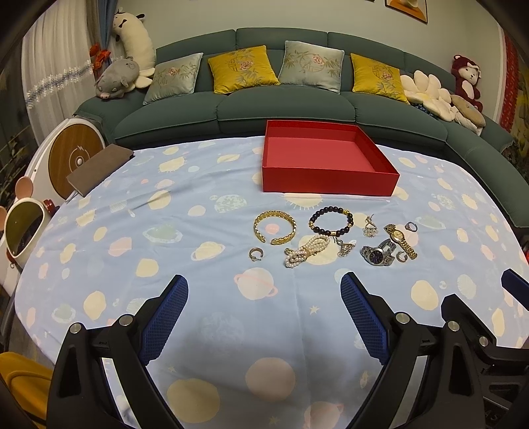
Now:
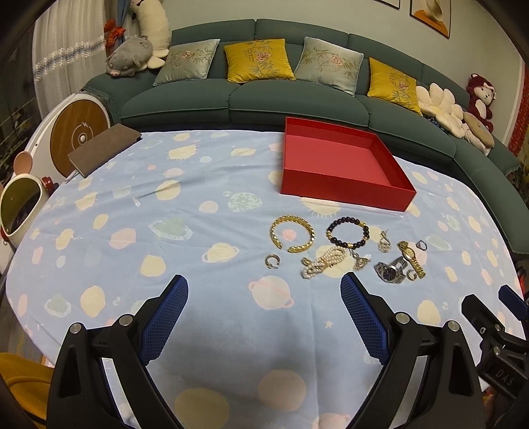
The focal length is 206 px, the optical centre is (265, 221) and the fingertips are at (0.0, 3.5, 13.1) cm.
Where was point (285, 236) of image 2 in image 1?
[268, 230]
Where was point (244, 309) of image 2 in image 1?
[230, 300]
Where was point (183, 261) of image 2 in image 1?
[174, 262]
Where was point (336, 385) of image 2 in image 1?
[325, 372]
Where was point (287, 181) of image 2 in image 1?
[267, 178]
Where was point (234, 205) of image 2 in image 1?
[220, 207]
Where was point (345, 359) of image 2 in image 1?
[333, 345]
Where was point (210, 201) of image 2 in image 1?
[198, 205]
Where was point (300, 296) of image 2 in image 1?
[284, 285]
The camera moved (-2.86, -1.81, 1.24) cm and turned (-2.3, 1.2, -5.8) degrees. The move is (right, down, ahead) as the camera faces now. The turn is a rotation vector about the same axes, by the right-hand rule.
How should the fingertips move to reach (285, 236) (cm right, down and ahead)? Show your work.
Same point in image 1: (268, 230)
Lens distortion: small
Corrected for the turn = (268, 230) rotated by (2.3, -1.2, 5.8) degrees = (263, 222)
Disparity in x = 263 − 285 = -22 px
Pixels from centre = 263 − 265 = -2 px
Depth = (focal length × move right − pixels from centre × move ahead) ÷ disparity = (206 × (-2.86) − (-2) × 1.24) ÷ (-22) = (-589.16 − (-2.48)) ÷ (-22) = -586.68 ÷ (-22) = 26.7 cm
Right of the camera = (x − centre x) × depth ÷ focal length = (285 − 265) × 26.7 ÷ 206 = 2.6 cm
Down from the camera = (y − centre y) × depth ÷ focal length = (236 − 221) × 26.7 ÷ 206 = 1.9 cm
Offset = (right, down, depth) − fingertips = (2.6, 1.9, 26.7) − (0.0, 3.5, 13.1) = (2.6, -1.6, 13.6) cm
Between the fingers? no
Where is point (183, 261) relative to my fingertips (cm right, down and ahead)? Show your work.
Same point in image 1: (174, 262)
Lens distortion: too large to triangulate
Depth ≈ 23.2 cm
Right of the camera ≈ -10.0 cm
Down from the camera ≈ 4.9 cm
Offset = (right, down, depth) − fingertips = (-10.0, 4.9, 23.2) − (0.0, 3.5, 13.1) = (-10.0, 1.4, 10.1) cm
Between the fingers? no
